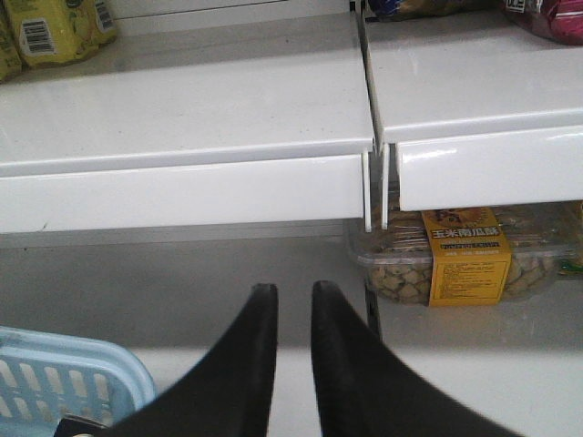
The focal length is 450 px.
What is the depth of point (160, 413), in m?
0.06
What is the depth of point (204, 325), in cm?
52.9
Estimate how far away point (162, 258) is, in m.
0.65
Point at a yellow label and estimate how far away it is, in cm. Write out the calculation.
Position in the image: (460, 259)
Endpoints: (433, 260), (511, 253)
Size in pixels = √((511 - 433)² + (260 - 253)²) = 78 px
True size ≈ 7.1 cm
Depth = focal length · true size / size in pixels = 450 · 7.1 / 78 = 41.0 cm
